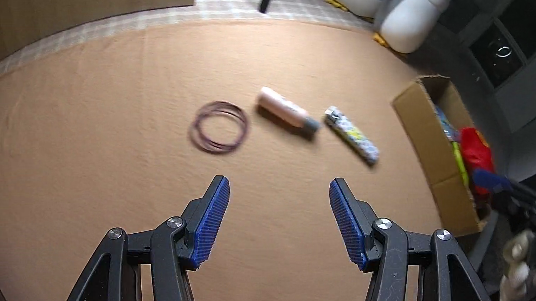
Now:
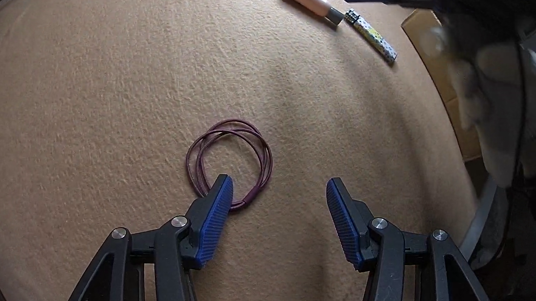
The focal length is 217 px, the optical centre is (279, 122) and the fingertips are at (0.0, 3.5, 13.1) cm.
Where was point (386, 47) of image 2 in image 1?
[367, 149]
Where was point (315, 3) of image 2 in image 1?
[290, 116]
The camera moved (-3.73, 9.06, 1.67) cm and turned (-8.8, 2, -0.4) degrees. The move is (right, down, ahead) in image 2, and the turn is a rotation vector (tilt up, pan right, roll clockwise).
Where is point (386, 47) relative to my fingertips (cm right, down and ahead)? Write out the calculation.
Same point in image 1: (367, 149)
Lens distortion: too large to triangulate
Depth ≈ 24.2 cm
Right of the camera ≈ 13.7 cm
Down from the camera ≈ -9.6 cm
Offset = (right, down, depth) − fingertips = (13.7, -9.6, 24.2) − (0.0, 3.5, 13.1) = (13.7, -13.1, 11.1) cm
Between the fingers? no
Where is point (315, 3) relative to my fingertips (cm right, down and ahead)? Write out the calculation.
Same point in image 1: (290, 116)
Lens distortion: too large to triangulate
Depth ≈ 21.6 cm
Right of the camera ≈ 4.1 cm
Down from the camera ≈ -13.5 cm
Offset = (right, down, depth) − fingertips = (4.1, -13.5, 21.6) − (0.0, 3.5, 13.1) = (4.1, -17.0, 8.5) cm
Between the fingers? no
